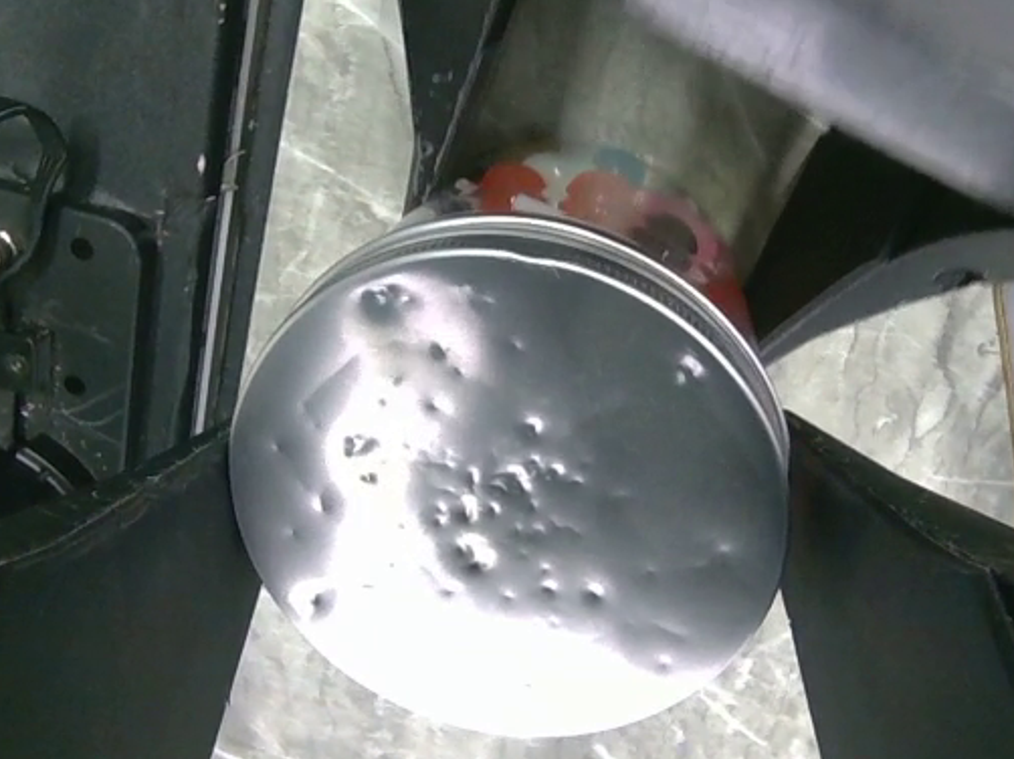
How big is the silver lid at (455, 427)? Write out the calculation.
Actual size ≈ 8.3 cm
Endpoints: (306, 302), (729, 658)
Apparent size = √((729 − 306)² + (658 − 302)²) = 553 px
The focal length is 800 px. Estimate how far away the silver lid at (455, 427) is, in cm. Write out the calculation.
Depth = focal length × actual size / apparent size = 800 × 8.3 / 553 = 12.0 cm
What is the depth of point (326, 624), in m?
0.127
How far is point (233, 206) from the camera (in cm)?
20.9
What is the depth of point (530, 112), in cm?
19.5
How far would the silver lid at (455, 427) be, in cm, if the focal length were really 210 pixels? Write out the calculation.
Depth = focal length × actual size / apparent size = 210 × 8.3 / 553 = 3.2 cm
